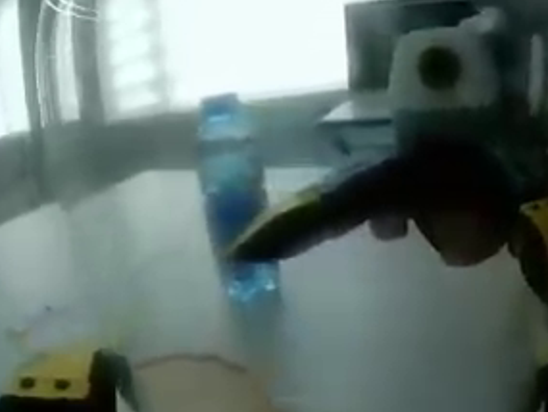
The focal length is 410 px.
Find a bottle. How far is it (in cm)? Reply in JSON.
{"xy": [229, 162], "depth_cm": 37.5}
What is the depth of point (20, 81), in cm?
214.0
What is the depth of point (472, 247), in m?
0.234
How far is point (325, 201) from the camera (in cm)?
22.7
